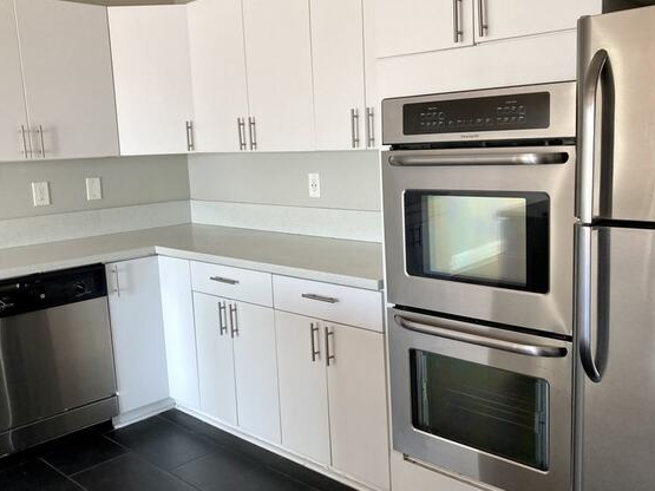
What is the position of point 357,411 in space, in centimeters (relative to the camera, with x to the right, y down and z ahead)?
(11, 62, 249)

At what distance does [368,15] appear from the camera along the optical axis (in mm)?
2524

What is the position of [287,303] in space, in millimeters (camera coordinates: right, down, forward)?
(-161, 235, 2686)

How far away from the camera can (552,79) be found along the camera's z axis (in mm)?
1738

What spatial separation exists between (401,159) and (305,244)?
1153mm

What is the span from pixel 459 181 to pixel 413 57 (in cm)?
42

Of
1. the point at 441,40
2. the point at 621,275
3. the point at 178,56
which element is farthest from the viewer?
the point at 178,56

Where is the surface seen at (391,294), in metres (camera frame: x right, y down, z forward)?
(0.21, 0.16, 2.20)

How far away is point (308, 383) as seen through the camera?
2.66 meters

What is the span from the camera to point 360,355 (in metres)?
2.44

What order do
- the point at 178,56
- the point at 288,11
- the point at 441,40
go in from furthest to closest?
the point at 178,56 → the point at 288,11 → the point at 441,40

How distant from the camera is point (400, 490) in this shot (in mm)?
2339

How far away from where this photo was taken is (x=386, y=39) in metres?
2.10

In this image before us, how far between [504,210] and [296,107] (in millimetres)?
1294

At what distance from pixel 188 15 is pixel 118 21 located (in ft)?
1.16

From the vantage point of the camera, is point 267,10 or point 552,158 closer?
point 552,158

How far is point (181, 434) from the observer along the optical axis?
321 centimetres

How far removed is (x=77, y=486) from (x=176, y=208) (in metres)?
1.80

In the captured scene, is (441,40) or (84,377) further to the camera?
(84,377)

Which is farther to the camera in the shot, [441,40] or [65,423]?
[65,423]

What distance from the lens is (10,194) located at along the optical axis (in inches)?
135

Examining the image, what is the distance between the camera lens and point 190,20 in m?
3.32

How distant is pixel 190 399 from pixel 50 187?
1.36 metres
